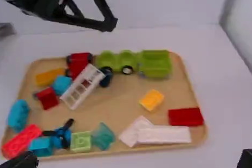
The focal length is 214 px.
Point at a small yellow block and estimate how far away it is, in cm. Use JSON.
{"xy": [152, 100], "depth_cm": 43.9}
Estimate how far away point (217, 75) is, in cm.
52.3
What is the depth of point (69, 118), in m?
0.429
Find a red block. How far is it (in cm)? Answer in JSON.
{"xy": [185, 117], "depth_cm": 40.9}
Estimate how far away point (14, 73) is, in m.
0.519
